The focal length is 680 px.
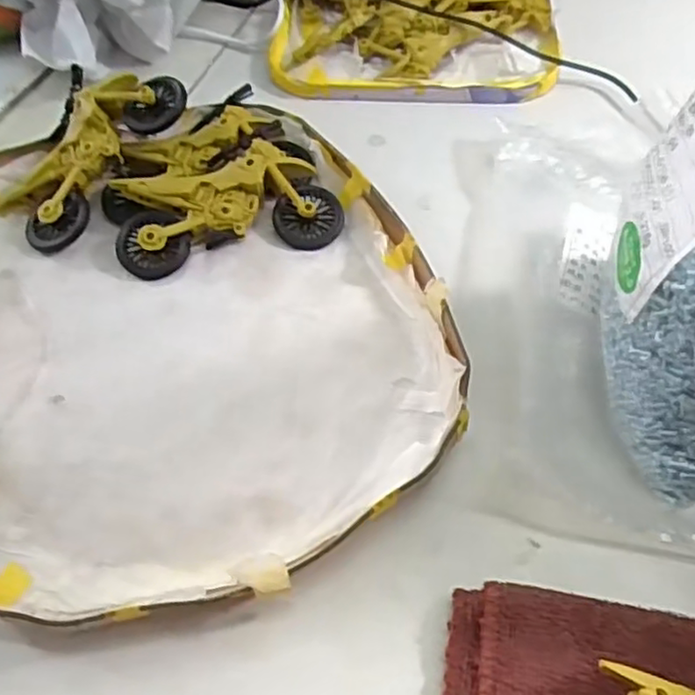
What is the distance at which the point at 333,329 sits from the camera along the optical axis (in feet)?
1.07

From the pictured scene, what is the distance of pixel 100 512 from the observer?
0.884 ft

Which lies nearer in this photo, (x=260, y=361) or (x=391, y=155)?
(x=260, y=361)

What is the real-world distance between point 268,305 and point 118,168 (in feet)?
0.40

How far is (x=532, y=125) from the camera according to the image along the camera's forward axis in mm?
409

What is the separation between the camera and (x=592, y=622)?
0.24m

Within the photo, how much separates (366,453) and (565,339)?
10.2 cm

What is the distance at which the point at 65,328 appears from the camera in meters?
0.33

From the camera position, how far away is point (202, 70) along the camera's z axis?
0.48 m

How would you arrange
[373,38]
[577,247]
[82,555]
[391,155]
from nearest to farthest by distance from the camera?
[82,555], [577,247], [391,155], [373,38]

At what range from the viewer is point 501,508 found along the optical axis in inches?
10.62

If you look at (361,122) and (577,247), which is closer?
(577,247)

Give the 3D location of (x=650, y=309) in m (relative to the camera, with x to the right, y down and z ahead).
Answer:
(0.110, -0.014, 0.246)

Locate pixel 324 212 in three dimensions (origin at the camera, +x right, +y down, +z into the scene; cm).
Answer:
(-1.3, -7.4, 37.1)

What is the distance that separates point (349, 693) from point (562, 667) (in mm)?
74

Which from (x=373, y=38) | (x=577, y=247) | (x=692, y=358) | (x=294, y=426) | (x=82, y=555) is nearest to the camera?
(x=692, y=358)

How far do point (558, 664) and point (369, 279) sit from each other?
0.644 feet

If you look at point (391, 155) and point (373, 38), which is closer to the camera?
point (391, 155)

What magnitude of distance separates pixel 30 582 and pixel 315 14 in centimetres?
44.3

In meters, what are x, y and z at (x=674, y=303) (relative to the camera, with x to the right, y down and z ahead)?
(0.114, -0.015, 0.235)

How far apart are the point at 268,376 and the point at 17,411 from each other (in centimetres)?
11.1

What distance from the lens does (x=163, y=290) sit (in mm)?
350

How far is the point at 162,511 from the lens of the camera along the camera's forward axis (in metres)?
0.27
